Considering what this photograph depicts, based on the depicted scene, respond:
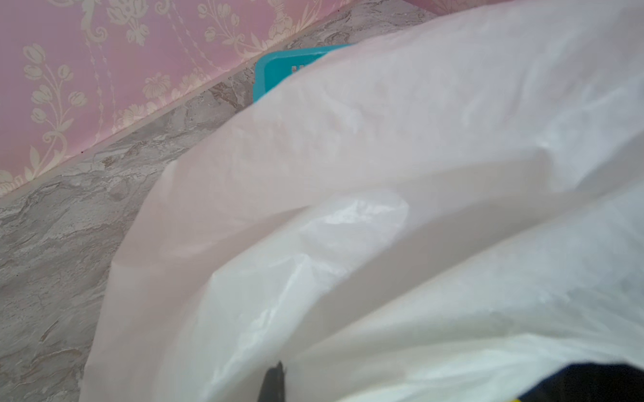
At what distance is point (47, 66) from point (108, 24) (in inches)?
3.77

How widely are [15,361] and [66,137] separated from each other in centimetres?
29.9

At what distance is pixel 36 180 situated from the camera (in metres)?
0.437

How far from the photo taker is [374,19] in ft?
2.300

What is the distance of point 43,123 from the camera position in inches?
16.67

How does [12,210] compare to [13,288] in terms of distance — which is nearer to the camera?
[13,288]

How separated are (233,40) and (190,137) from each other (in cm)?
21.1

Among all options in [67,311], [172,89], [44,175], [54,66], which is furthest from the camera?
[172,89]

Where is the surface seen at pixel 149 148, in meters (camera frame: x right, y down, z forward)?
(-0.269, -0.076, 0.476)

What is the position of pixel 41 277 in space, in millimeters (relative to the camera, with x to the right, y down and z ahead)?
(-340, 87, 357)

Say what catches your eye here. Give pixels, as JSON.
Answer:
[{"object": "plastic bag", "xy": [477, 165]}]

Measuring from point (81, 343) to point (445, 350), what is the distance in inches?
15.47

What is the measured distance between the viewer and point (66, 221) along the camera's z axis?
40.0 centimetres

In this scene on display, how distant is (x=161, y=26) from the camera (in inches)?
18.64

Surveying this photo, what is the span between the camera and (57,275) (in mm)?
359

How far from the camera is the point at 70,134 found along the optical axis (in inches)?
18.02

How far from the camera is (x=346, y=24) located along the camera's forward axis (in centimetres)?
68.9

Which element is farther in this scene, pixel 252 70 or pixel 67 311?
pixel 252 70
